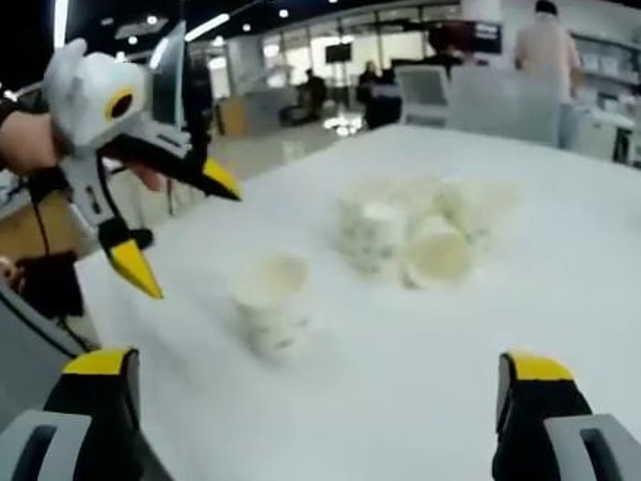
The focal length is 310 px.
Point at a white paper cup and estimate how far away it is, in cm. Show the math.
Position in the image: (268, 293)
Edges: (238, 309), (310, 306)
Size in the image = sqrt((310 - 238)**2 + (309 - 306)**2) = 72 px
True size ~ 5.8 cm
Depth = focal length * true size / size in the image = 310 * 5.8 / 72 = 25.0 cm
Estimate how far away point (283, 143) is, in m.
4.78
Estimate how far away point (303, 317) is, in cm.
25.1
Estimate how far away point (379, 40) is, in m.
4.98
